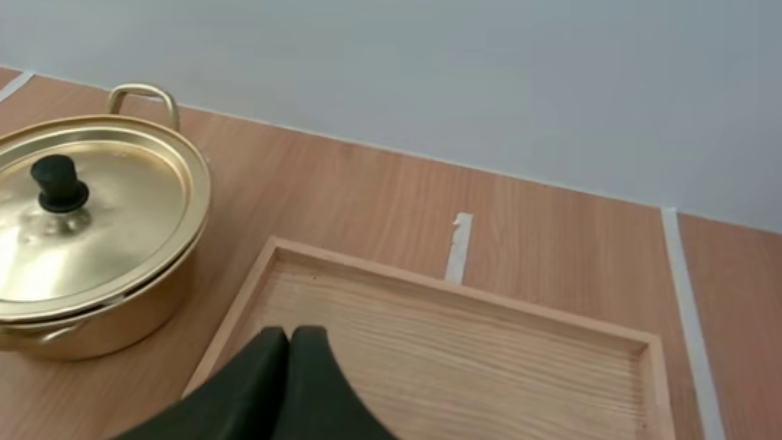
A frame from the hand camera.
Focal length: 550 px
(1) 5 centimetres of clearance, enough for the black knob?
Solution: Yes
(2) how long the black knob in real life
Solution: Roughly 3.4 centimetres
